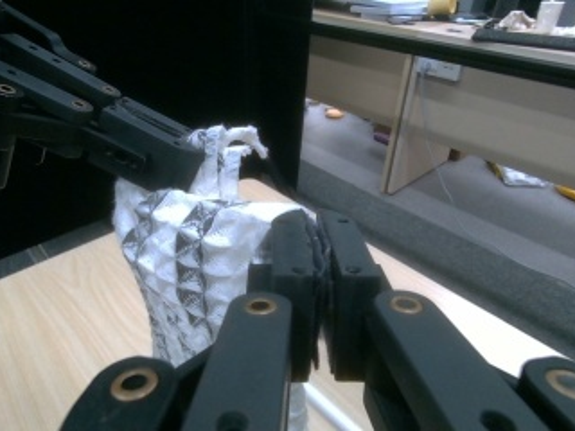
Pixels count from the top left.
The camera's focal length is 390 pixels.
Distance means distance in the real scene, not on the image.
How distant is the spot at (x=302, y=149) from the spot at (x=293, y=83)?
Answer:
2.5 ft
Relative to the spot at (x=103, y=255), how far back does the spot at (x=561, y=83) sit?
Answer:
1.3 ft
depth from camera for the spot at (x=383, y=356)
Answer:
0.2 ft
What distance is the spot at (x=539, y=245) from the camera at?
Answer:
5.1 ft
How far is the spot at (x=103, y=255) away from the spot at (x=561, y=83)?
Answer:
3.5 ft
Can you tell how far the spot at (x=302, y=149) is from the camera?
Answer:
7.1 ft
Please tell me the depth of the spot at (x=293, y=83) as seen from the camera.
Answer:
4.6 ft
